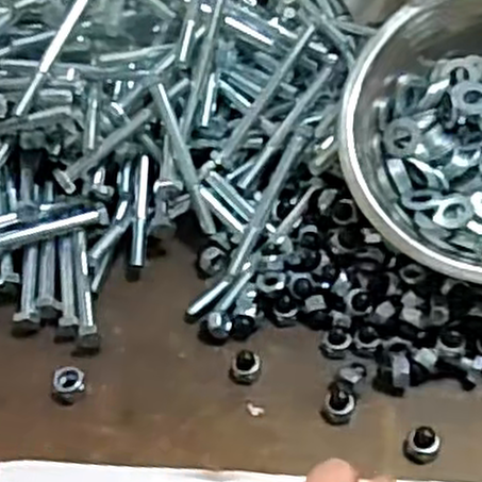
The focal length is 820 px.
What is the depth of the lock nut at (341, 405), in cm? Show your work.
Endpoints: (339, 379), (339, 426)
True size ≈ 2.6 cm
Apparent size = 426 − 379 = 47 px
Depth = focal length × true size / apparent size = 820 × 2.6 / 47 = 45.4 cm
